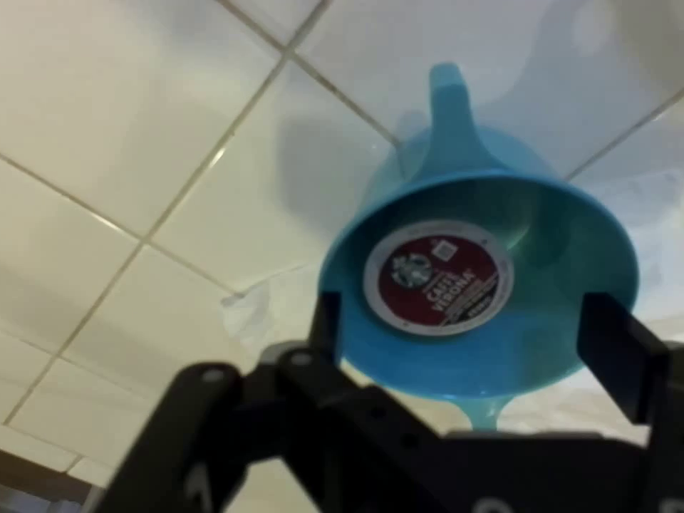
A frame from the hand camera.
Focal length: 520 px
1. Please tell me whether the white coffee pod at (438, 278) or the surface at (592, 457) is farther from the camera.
white coffee pod at (438, 278)
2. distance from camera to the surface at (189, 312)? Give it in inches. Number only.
10.7
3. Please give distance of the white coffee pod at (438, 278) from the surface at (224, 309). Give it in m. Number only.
0.127
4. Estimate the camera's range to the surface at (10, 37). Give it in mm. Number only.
188
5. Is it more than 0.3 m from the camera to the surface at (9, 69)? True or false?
false
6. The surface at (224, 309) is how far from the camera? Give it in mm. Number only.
261
